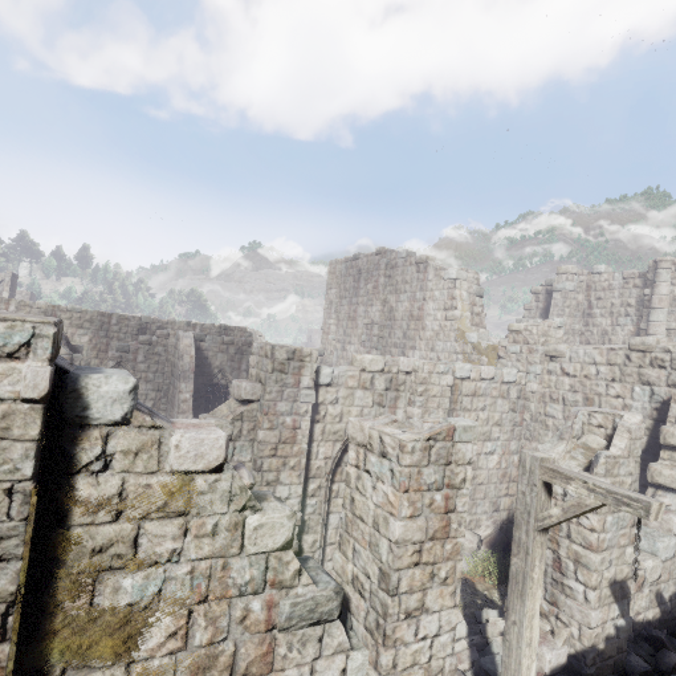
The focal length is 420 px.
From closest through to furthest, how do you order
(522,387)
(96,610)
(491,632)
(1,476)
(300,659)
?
(1,476) → (96,610) → (300,659) → (491,632) → (522,387)

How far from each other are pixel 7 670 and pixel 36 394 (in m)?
2.31

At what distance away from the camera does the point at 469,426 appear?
6231mm

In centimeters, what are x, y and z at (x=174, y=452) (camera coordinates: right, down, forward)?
(-172, 120, 436)

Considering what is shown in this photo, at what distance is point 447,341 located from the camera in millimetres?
19294

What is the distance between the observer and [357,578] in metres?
6.19

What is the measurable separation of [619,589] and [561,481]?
16.6 feet

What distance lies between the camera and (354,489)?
6.46 m

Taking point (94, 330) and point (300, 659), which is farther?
point (94, 330)

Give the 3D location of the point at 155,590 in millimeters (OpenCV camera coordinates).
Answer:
(-1898, 2613, 4341)

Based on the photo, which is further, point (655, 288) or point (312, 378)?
point (655, 288)

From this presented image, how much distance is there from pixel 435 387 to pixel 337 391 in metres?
3.16

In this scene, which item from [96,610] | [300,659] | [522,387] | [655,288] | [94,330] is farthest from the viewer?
[94,330]

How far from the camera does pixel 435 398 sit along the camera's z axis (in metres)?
12.7

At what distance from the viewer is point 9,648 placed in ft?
11.3

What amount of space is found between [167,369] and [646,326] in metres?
23.8

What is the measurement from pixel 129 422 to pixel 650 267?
2446 centimetres

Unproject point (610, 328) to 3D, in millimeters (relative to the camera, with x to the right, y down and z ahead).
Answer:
(13861, -521, 22753)

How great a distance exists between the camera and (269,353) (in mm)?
9940

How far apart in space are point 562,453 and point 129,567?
8390 millimetres

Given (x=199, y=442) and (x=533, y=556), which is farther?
(x=533, y=556)

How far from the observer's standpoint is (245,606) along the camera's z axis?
4.88 metres

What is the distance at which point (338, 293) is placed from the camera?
27.6m
